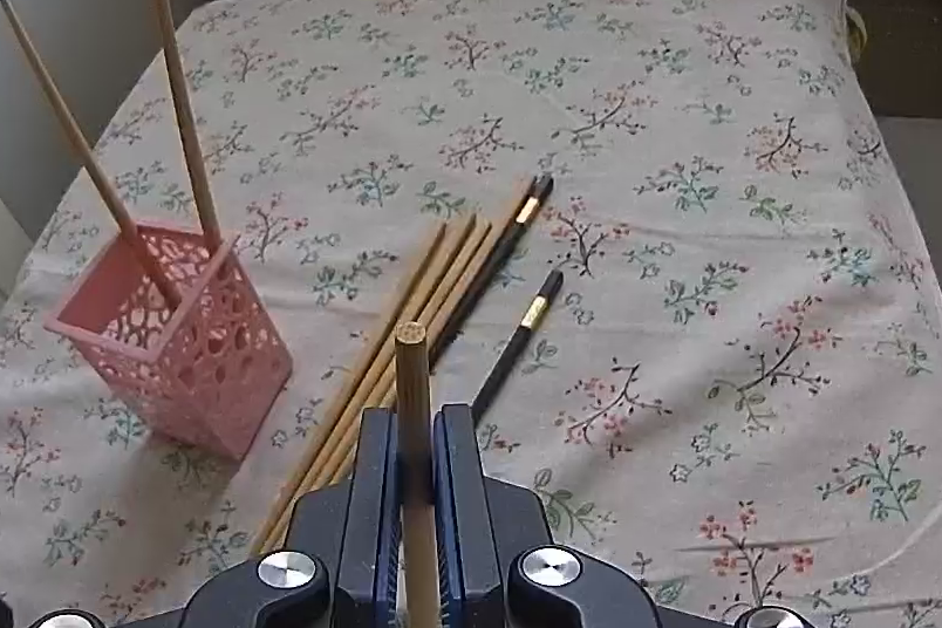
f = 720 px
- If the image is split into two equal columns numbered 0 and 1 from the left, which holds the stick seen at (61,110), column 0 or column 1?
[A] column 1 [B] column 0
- B
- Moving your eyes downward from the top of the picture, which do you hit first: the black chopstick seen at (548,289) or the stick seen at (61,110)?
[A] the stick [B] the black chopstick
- A
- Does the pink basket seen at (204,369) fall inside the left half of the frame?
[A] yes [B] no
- A
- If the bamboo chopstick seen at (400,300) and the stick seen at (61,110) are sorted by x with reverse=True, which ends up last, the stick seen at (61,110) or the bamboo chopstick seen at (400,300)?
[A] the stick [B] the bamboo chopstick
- A
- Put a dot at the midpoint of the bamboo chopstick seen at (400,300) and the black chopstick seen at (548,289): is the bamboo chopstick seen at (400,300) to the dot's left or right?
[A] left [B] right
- A
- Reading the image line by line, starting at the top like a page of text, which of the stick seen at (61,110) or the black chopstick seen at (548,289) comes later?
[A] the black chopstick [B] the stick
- A
